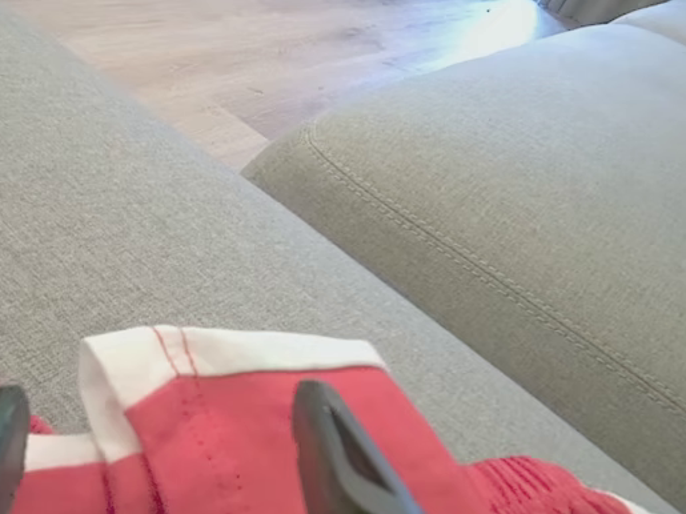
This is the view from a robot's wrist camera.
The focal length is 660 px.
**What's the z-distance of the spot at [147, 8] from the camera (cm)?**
Around 152.8 centimeters.

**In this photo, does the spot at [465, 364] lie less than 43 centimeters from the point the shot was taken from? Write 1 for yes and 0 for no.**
1

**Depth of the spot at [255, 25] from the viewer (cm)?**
Approximately 172.0 centimeters.

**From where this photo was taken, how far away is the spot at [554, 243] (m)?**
Its depth is about 0.477 meters.

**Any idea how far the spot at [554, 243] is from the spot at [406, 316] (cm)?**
I'd say 20.1 centimeters.

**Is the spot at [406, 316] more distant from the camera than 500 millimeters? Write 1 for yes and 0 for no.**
0

